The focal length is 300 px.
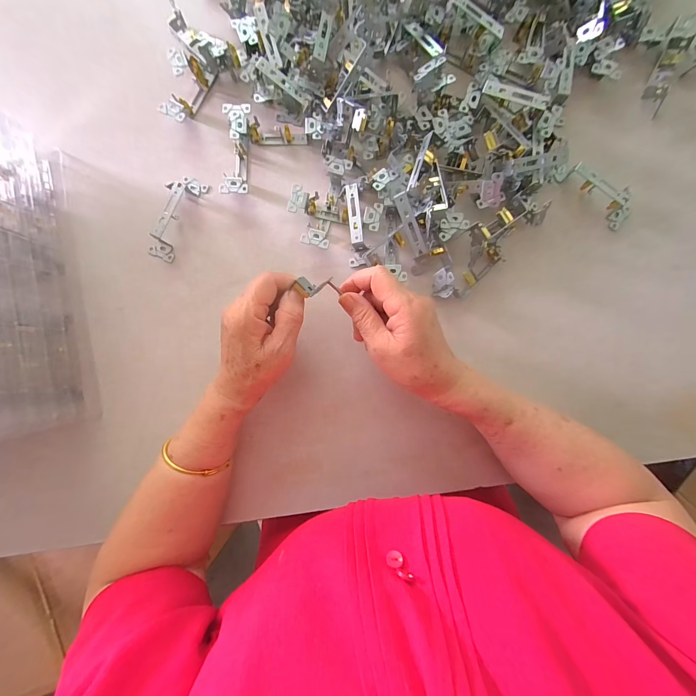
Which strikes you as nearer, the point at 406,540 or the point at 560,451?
the point at 406,540

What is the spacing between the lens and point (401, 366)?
0.267 m

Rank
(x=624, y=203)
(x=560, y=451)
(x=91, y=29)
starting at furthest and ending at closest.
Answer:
1. (x=91, y=29)
2. (x=624, y=203)
3. (x=560, y=451)

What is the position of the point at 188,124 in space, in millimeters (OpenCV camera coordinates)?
(-199, -279, 378)

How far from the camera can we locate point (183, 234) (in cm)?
37.3

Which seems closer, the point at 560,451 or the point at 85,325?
the point at 560,451

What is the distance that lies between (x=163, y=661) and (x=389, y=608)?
163mm

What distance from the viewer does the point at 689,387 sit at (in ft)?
1.179

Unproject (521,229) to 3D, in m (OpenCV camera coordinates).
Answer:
(0.207, -0.141, 0.362)

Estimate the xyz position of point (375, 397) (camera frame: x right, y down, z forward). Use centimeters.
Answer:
(3.2, 5.9, 35.7)

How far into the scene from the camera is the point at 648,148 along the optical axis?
36.9 cm

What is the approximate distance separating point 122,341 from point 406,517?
374 mm

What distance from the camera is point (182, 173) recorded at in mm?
378

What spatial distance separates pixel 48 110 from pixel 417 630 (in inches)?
26.11

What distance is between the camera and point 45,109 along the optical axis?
386mm

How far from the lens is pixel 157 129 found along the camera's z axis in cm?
38.4

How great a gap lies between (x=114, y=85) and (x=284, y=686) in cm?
63.1

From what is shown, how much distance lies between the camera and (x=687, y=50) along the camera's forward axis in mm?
364

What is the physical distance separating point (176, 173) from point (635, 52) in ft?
1.896

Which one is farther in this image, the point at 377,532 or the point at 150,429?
the point at 150,429

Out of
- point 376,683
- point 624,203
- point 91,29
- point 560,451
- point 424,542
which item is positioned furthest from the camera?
point 91,29

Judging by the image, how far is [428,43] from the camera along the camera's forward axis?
13.27 inches

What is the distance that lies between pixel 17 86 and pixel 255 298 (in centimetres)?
46.2
